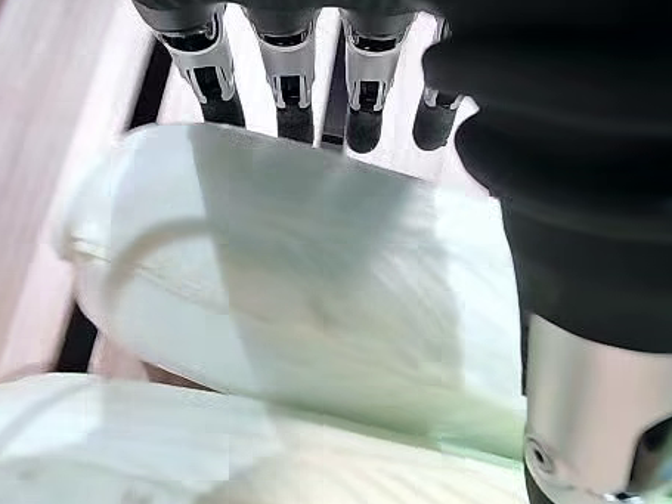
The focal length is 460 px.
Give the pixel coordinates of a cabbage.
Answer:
(294, 294)

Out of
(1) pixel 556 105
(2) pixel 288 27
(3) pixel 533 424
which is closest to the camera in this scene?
(1) pixel 556 105

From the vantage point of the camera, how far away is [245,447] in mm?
122

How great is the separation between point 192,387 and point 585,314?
111mm

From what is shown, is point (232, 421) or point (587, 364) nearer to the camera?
point (587, 364)

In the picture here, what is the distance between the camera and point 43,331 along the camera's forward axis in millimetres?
178

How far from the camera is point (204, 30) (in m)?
0.11

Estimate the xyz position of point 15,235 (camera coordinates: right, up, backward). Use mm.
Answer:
(-129, 7, -185)

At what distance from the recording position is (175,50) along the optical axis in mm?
121

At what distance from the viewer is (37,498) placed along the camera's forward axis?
116mm

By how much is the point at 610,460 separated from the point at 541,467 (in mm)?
14

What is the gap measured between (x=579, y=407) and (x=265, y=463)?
0.262ft

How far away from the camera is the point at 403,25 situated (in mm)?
126

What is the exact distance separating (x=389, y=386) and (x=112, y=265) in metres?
0.08

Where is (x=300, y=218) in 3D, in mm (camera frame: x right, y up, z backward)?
(-9, 9, -120)

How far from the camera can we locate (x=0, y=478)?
11.8 cm

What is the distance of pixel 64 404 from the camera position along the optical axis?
0.437ft

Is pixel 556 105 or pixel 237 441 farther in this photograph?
pixel 237 441
